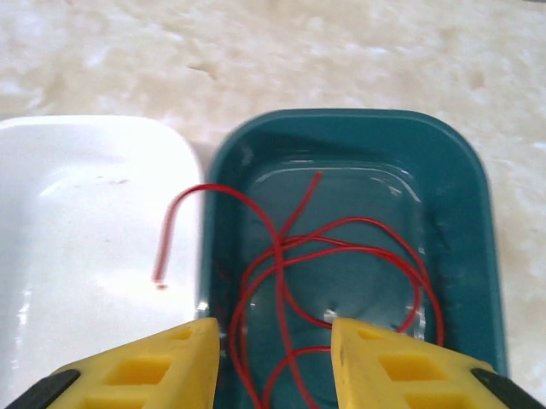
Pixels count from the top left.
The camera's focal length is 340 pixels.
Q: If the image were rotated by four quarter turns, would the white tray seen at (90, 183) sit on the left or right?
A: Left
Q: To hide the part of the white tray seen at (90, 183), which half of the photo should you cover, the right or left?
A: Left
